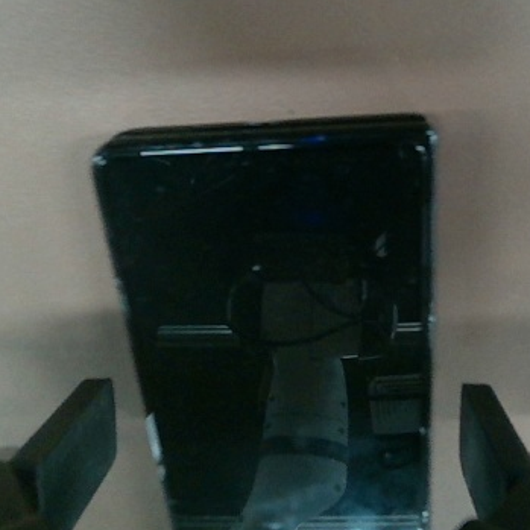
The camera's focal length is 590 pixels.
What move in the plane at right angles to the fingers makes the tool tip face the phone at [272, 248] head-on?
A: left by 0 cm and up by 5 cm
B: left by 0 cm and down by 5 cm
=> A
